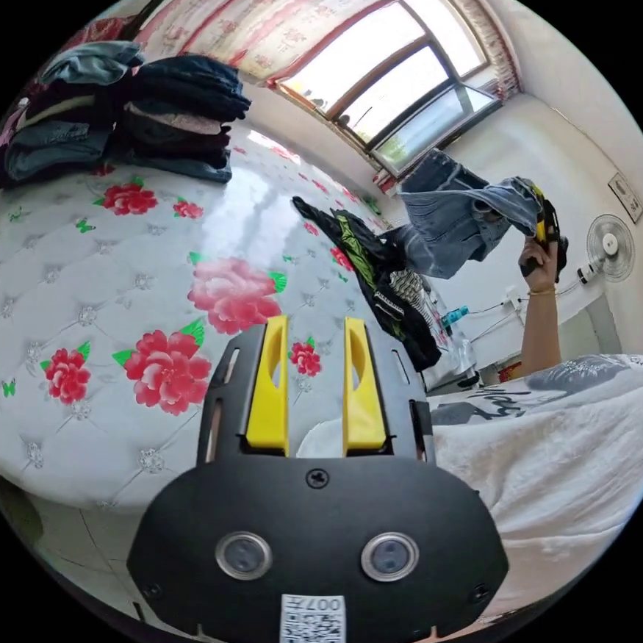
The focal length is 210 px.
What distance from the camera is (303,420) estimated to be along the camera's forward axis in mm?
390

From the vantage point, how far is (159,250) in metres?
0.356

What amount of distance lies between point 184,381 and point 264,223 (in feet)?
1.872

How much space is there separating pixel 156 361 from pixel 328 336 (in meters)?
0.420

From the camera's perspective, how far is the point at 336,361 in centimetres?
54.3

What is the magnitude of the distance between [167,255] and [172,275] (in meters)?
0.061

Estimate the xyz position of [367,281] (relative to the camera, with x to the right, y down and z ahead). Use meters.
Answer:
(0.204, -0.177, 0.882)

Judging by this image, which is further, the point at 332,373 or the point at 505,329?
the point at 505,329

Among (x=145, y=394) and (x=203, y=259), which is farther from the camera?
(x=203, y=259)

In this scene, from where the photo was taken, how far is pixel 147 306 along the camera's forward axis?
29.4 cm

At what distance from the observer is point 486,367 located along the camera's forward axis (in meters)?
1.509

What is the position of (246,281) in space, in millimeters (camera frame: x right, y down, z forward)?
(-184, -99, 481)

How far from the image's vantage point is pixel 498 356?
4.623 feet

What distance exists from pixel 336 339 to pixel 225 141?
79.5 cm

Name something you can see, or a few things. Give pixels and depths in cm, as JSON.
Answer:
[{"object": "bed", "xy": [253, 202], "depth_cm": 67.9}]

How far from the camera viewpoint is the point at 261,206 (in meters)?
0.696

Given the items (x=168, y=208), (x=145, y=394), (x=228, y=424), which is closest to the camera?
(x=228, y=424)

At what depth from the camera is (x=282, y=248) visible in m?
0.647
